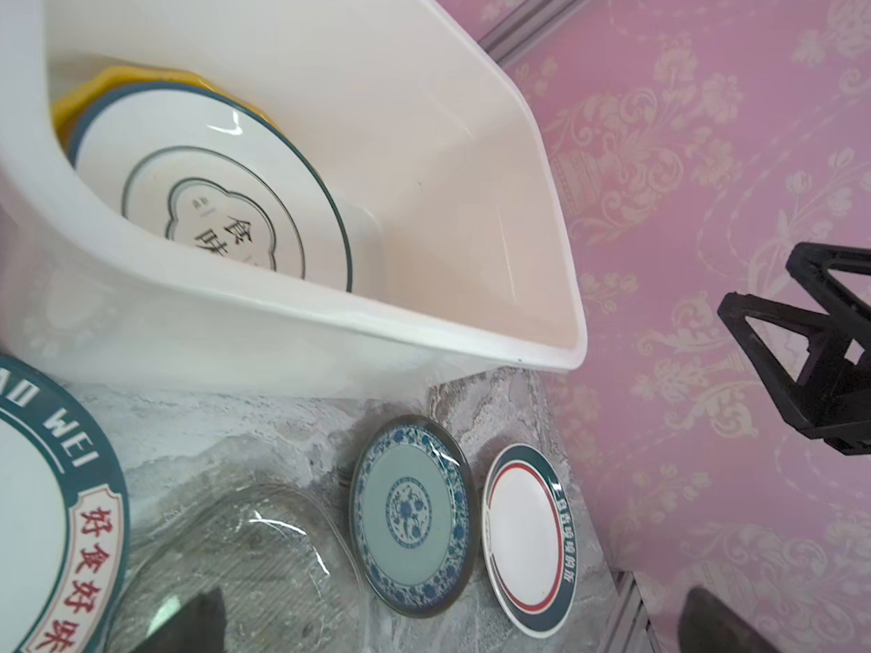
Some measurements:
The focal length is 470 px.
What's the approach-axis offset to the plastic bin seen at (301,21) from the fingertips? Round it. Write numbers in words.
twenty-nine centimetres

To center the gripper's aim on the plastic bin, which vertical direction in the camera picture?
up

Is the plastic bin sitting left or right of the fingertips?
left

